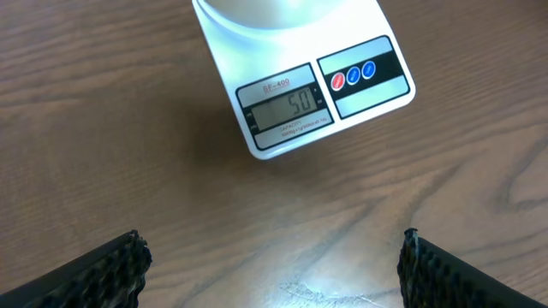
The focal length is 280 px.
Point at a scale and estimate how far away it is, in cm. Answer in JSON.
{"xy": [317, 76], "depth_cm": 23.2}
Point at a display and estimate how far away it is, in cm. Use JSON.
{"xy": [292, 105], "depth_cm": 22.7}
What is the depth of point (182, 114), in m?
0.24
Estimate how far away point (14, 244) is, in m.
0.21
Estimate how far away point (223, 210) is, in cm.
22.5
